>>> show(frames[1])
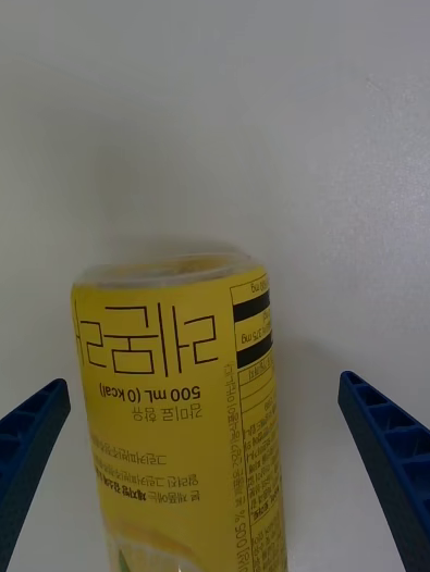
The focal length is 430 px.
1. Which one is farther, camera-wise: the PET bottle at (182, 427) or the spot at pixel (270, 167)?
the spot at pixel (270, 167)
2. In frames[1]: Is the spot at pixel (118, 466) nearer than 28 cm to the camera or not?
yes
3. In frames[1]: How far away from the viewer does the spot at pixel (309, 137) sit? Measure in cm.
15.6 cm
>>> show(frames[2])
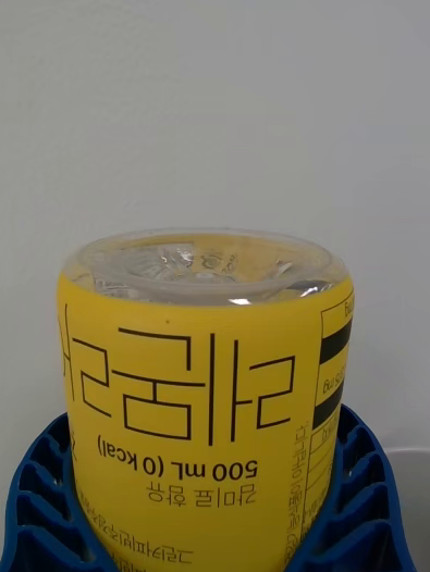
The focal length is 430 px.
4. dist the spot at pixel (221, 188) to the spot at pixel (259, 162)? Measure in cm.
2.9 cm
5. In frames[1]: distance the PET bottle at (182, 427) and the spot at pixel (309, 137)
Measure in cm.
11.0 cm
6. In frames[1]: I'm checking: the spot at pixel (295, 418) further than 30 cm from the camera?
no
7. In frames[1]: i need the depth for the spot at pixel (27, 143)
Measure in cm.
17.2 cm
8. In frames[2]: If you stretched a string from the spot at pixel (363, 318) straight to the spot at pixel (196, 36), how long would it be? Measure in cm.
22.5 cm
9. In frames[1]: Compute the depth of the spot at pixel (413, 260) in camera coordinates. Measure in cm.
15.9 cm
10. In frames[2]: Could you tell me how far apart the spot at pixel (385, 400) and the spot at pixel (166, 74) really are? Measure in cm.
31.1 cm
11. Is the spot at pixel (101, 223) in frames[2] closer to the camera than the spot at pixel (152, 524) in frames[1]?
no
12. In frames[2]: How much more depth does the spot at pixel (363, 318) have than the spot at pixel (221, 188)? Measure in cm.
9.4 cm
